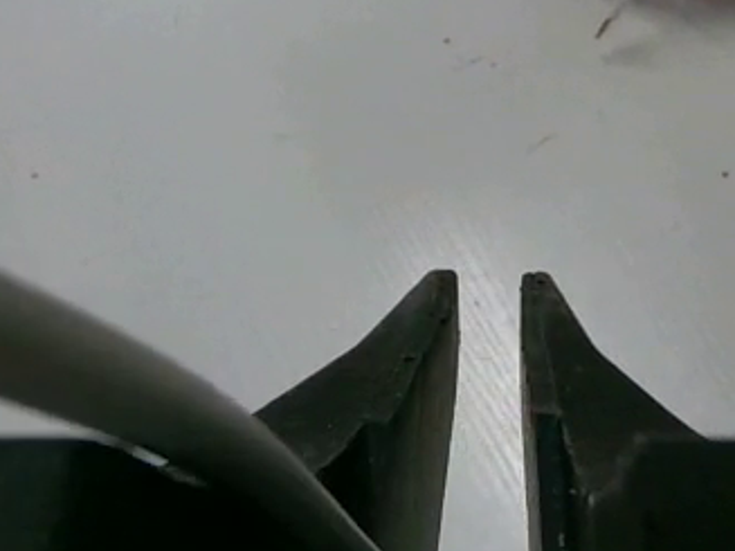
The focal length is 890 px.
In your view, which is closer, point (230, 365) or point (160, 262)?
point (230, 365)

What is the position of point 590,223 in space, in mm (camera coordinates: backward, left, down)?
(-387, -99, -23)

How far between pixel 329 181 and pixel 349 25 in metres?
0.099

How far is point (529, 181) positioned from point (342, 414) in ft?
1.087

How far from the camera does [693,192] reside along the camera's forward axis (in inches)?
14.89

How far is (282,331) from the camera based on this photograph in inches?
16.23

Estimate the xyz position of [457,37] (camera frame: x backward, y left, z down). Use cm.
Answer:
(-45.6, -4.7, -12.5)

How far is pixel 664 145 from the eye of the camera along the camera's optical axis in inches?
15.46

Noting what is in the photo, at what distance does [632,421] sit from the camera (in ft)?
0.271

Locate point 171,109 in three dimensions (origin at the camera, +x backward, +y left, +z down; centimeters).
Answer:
(-49.1, 10.4, -9.0)

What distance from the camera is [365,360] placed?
10.4 cm

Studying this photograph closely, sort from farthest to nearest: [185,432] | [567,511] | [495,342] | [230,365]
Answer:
[230,365] > [495,342] > [185,432] > [567,511]

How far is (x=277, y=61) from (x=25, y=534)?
46.8cm

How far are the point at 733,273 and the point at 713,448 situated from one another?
0.354 m

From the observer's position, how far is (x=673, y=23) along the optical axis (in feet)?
1.376

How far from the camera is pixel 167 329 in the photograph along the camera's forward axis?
43.1 cm

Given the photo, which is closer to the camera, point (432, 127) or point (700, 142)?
point (700, 142)

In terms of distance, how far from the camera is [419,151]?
0.432 m

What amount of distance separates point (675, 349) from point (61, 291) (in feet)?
0.958

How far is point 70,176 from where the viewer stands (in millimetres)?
490

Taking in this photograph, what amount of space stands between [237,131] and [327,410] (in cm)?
39.6

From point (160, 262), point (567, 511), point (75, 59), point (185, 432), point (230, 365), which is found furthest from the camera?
point (75, 59)

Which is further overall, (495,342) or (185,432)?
(495,342)
